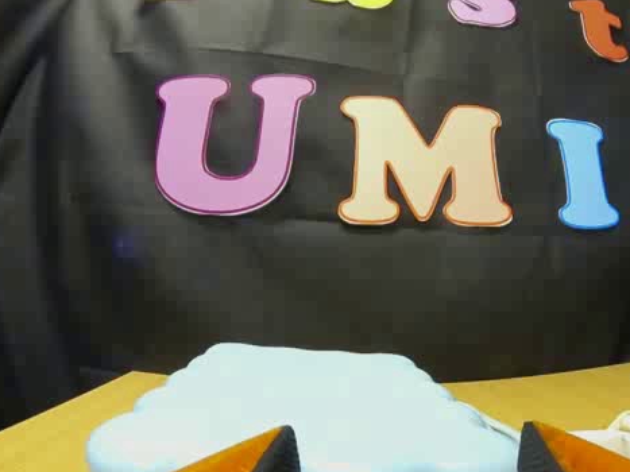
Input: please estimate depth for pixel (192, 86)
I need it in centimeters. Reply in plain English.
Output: The z-distance from the camera to pixel (192, 86) is 81.9 cm.
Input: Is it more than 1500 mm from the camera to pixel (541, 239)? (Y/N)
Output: N
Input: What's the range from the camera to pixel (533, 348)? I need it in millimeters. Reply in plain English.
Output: Relative to the camera, pixel (533, 348) sits at a depth of 773 mm.
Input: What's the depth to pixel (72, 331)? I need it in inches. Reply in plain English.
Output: From where the picture was taken, pixel (72, 331) is about 31.0 in away.
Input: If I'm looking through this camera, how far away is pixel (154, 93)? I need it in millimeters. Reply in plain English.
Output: The range from the camera to pixel (154, 93) is 820 mm.
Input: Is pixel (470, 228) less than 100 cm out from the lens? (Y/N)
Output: Y
